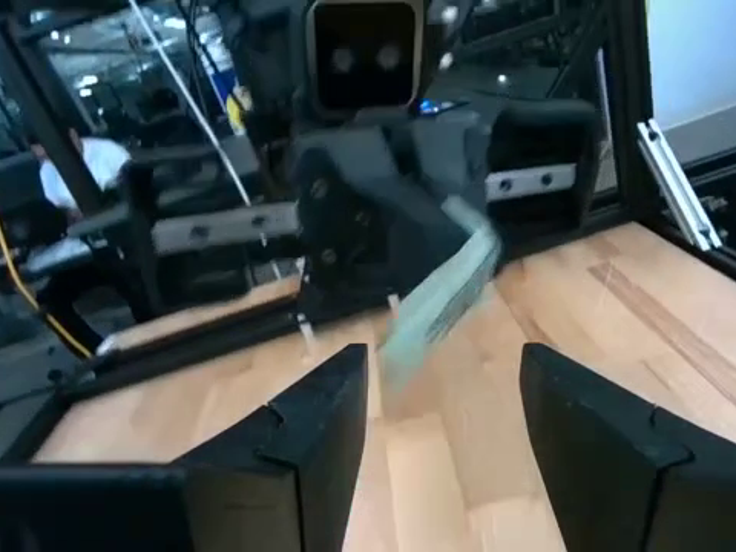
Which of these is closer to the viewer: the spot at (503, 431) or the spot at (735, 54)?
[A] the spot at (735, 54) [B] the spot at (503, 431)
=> [B]
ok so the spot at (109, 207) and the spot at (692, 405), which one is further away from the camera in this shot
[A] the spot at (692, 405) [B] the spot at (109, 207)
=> [B]
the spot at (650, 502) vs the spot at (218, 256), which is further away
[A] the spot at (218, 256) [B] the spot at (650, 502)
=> [A]
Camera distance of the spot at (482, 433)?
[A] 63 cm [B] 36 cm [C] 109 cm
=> [B]
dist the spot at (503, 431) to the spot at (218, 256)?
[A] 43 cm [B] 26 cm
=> [B]
